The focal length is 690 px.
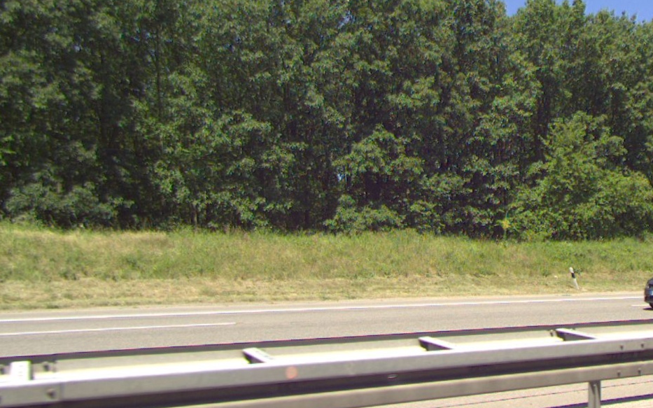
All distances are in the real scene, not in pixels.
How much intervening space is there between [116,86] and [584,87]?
32.0m

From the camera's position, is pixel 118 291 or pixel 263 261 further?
pixel 263 261

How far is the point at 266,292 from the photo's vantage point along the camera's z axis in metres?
23.4

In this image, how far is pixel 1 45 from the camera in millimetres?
36869

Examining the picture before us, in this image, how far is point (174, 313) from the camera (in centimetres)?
1625

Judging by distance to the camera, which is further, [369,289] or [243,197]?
[243,197]

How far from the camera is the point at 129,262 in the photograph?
79.9ft

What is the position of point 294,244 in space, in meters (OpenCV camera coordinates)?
(-1.20, 1.55, 27.72)

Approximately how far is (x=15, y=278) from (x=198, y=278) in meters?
5.42

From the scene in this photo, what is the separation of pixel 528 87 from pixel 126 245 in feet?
104

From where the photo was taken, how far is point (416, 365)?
4.25 metres

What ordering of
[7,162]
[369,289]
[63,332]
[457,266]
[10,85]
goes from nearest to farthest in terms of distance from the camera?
[63,332], [369,289], [457,266], [10,85], [7,162]

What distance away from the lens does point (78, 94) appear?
37556 mm

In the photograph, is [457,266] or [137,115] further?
[137,115]

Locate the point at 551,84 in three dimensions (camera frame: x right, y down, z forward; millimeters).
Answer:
(15676, -8025, 46765)

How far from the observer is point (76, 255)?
78.7ft

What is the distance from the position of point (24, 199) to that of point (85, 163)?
13.2 ft

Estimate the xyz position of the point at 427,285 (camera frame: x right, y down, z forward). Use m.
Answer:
(3.94, 3.03, 26.40)

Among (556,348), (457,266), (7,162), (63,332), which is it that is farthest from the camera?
(7,162)

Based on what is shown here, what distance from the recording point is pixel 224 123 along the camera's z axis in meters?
39.4

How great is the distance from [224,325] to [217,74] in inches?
1181

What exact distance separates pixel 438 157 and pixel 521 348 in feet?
148

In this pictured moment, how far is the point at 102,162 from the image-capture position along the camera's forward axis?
120 ft
